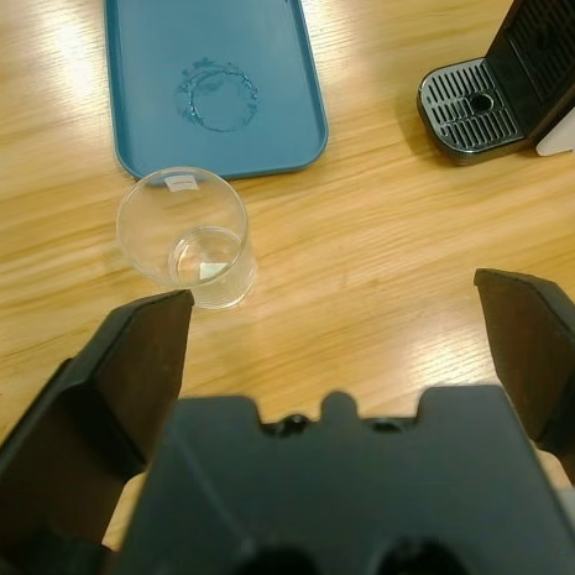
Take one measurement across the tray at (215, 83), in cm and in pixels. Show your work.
Physical size ≈ 17.2 cm
Edge pixels: (110, 87), (318, 87)
Size in the image = 318 - 110 = 208 px
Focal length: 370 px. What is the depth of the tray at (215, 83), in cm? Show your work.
Depth = focal length · physical size / size in the image = 370 · 17.2 / 208 = 30.6 cm
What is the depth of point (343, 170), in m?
0.315
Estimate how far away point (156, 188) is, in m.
0.222
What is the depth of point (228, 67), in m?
0.319
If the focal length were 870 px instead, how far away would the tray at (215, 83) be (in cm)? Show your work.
Depth = focal length · physical size / size in the image = 870 · 17.2 / 208 = 71.9 cm
